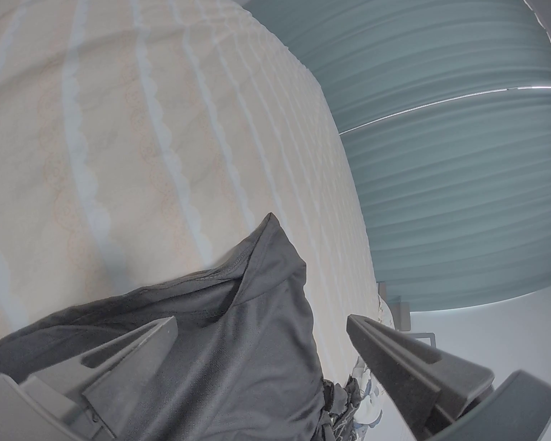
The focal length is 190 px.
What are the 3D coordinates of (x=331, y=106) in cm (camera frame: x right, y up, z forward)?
(43.8, 86.7, 127.5)

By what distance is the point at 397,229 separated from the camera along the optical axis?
1332 mm

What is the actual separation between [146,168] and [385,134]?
1.490m

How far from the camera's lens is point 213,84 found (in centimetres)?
21.2

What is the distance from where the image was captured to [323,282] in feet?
1.212

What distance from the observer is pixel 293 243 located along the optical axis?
0.298 metres

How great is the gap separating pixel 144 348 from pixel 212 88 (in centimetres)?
27.9

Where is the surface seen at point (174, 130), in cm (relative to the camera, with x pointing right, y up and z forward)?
(-9.7, 8.9, 15.6)

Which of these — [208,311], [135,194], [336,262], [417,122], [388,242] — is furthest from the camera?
[388,242]

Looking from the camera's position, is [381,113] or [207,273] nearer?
[207,273]

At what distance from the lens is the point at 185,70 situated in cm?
17.4

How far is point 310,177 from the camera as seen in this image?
0.423 m

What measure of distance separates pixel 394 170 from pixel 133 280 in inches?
60.53

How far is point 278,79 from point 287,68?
0.182 metres

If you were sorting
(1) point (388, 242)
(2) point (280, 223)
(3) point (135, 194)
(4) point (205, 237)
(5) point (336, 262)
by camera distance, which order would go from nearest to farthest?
(3) point (135, 194) → (4) point (205, 237) → (2) point (280, 223) → (5) point (336, 262) → (1) point (388, 242)

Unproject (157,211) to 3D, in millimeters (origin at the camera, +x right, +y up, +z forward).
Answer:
(-94, 8, 132)

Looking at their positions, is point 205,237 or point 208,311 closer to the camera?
point 208,311

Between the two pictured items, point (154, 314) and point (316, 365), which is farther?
point (316, 365)

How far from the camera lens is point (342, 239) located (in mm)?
561

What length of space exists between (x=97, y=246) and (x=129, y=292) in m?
0.038

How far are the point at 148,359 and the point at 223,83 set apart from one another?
1.035 ft

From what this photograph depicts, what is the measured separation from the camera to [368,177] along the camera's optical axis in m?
1.330

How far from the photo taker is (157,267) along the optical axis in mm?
122
